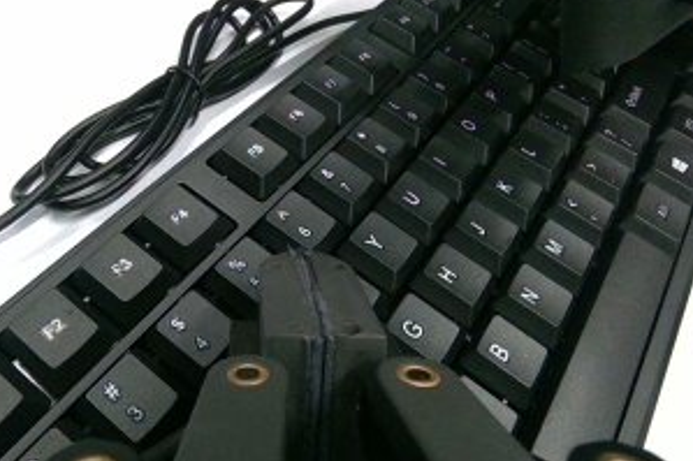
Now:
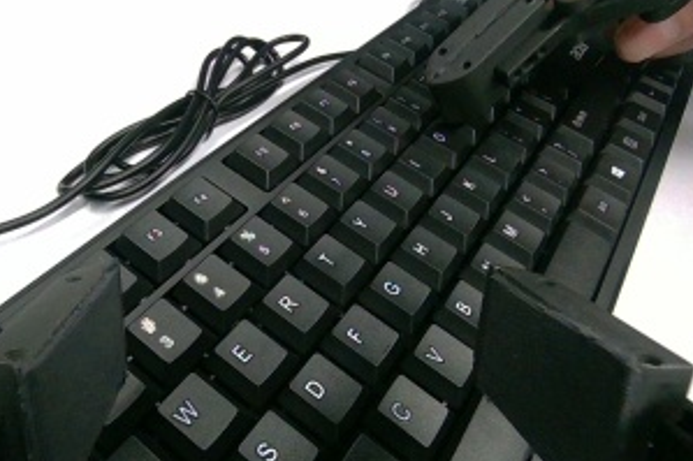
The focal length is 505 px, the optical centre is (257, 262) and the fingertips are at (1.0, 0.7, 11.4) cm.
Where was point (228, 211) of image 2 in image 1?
[213, 230]
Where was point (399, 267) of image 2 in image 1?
[421, 300]
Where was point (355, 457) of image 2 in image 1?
out of view
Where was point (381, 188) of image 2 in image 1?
[399, 195]
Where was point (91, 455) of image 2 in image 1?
out of view
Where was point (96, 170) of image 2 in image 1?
[58, 170]
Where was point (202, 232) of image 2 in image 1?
[181, 259]
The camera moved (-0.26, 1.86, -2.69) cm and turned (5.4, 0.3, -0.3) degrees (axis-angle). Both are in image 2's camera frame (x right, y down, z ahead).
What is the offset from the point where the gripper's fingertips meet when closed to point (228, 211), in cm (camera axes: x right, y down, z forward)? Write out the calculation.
Match in image 1: (213, 230)
Lens distortion: small
With the camera's turn undone = (213, 230) rotated by (-5.4, -0.3, 0.3) degrees = (210, 277)
Shift in y = 277 - 211 = 66 px
Pixels from centre = 277 - 262 = 15 px
Depth = (focal length × move down - pixels from centre × move ahead) / shift = (505 × 1.86 - 15 × (-2.69)) / 66 = (939.3 - (-40.35)) / 66 = 979.65 / 66 = 14.8 cm
Right of the camera = (x - centre x) × depth / focal length = (228 - 257) × 14.8 / 505 = -0.8 cm
Down from the camera = (y - centre y) × depth / focal length = (211 - 262) × 14.8 / 505 = -1.5 cm
Offset = (right, down, depth) - fingertips = (-0.8, -1.5, 14.8) - (1.0, 0.7, 11.4) = (-1.8, -2.2, 3.4) cm
Would the fingertips close on that exact spot? no
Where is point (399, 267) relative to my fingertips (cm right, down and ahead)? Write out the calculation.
Match in image 1: (421, 300)
Lens distortion: small
With the camera's turn undone = (421, 300) rotated by (-5.4, -0.3, 0.3) degrees = (420, 349)
Shift in y = 349 - 267 = 82 px
Pixels from centre = 349 - 262 = 87 px
Depth = (focal length × move down - pixels from centre × move ahead) / shift = (505 × 1.86 - 87 × (-2.69)) / 82 = (939.3 - (-234.03)) / 82 = 1173.33 / 82 = 14.3 cm
Right of the camera = (x - centre x) × depth / focal length = (399 - 257) × 14.3 / 505 = 4.0 cm
Down from the camera = (y - centre y) × depth / focal length = (267 - 262) × 14.3 / 505 = 0.1 cm
Offset = (right, down, depth) - fingertips = (4.0, 0.1, 14.3) - (1.0, 0.7, 11.4) = (3.0, -0.6, 2.9) cm
Would the fingertips close on that exact spot? no
